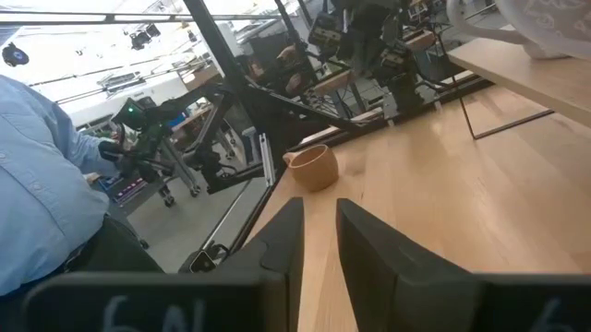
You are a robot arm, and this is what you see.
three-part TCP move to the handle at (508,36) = 16.7 cm right; 7.0 cm up; 17.4 cm forward.
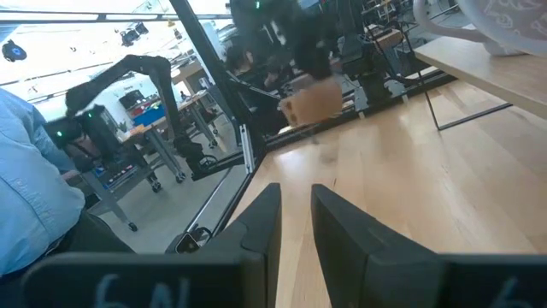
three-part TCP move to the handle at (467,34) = 16.5 cm right; 7.0 cm up; 17.5 cm forward.
